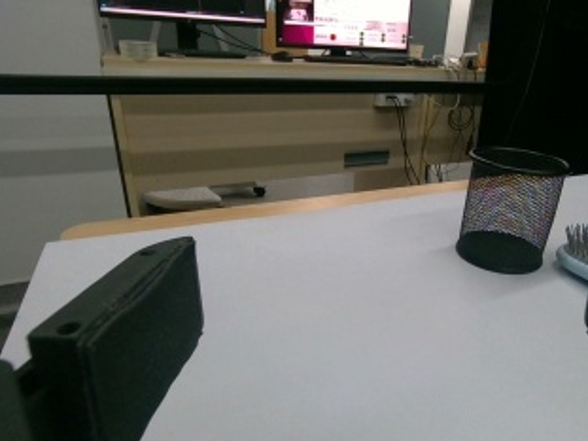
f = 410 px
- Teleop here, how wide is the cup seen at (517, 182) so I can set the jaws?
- 3.0 inches
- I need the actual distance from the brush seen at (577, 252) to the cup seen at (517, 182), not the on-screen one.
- 4.4 inches
